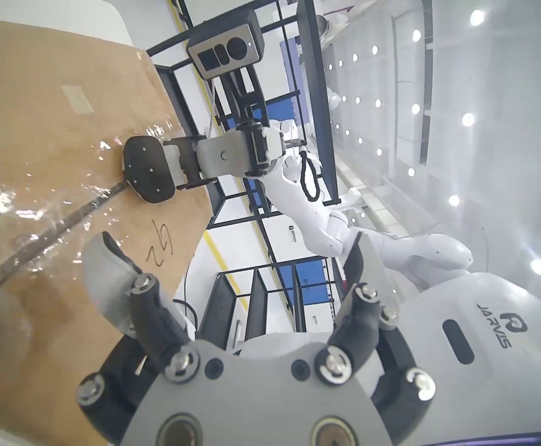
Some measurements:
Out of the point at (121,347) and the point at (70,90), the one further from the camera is the point at (70,90).
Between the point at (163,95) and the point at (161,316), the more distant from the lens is the point at (163,95).
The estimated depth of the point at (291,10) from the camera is 215.0 cm.
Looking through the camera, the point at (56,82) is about 12.3 cm away.
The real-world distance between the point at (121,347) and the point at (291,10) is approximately 329.6 cm.
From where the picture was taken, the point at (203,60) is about 18.5 cm away.
